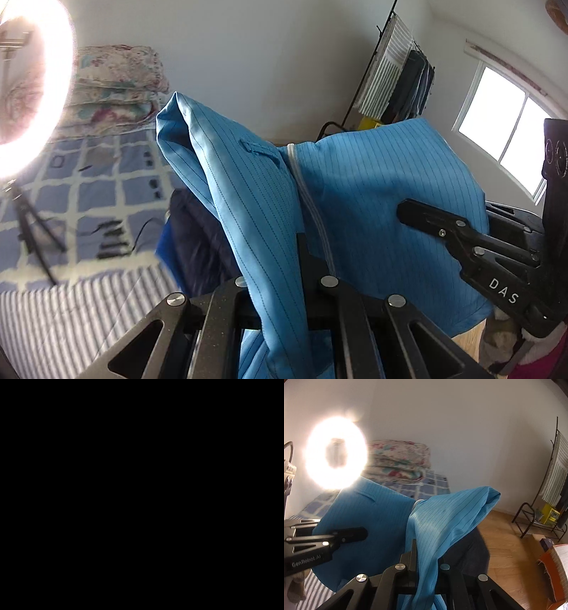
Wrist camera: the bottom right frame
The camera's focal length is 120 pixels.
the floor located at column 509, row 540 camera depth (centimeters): 107.5
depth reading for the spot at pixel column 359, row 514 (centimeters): 14.0
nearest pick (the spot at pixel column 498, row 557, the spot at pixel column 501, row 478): spot at pixel column 498, row 557
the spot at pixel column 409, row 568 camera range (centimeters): 7.0
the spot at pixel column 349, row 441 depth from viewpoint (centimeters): 35.4
